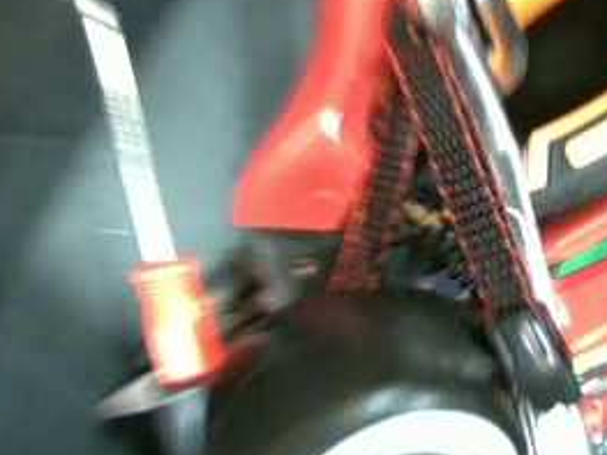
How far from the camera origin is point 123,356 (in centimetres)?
19.2

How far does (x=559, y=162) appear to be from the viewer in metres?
0.142

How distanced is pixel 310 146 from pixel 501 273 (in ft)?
0.140

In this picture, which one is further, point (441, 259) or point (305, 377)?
point (441, 259)

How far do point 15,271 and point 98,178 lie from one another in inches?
1.29

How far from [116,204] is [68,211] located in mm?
13

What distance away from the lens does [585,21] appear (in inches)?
6.52

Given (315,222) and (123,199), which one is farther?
(123,199)

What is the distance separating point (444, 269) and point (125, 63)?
0.291 ft

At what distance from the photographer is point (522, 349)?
113 millimetres

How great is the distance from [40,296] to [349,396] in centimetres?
10.9

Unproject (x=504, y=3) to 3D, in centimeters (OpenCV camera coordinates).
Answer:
(3.3, -3.7, 12.7)

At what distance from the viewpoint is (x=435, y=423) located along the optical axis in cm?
11.2

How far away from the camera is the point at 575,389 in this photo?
0.112 metres

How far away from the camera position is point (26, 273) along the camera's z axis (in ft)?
0.629

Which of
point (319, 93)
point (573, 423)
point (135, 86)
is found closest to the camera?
point (573, 423)

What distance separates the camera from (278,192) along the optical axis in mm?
142

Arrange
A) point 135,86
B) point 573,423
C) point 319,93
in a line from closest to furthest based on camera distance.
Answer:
1. point 573,423
2. point 319,93
3. point 135,86

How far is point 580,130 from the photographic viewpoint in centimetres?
14.2

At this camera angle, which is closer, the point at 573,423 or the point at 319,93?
the point at 573,423

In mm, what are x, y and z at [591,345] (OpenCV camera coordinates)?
(54, 22, 139)

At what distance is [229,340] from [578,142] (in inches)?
3.03

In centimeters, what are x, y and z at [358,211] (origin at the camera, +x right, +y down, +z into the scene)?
(1.0, -0.3, 14.0)
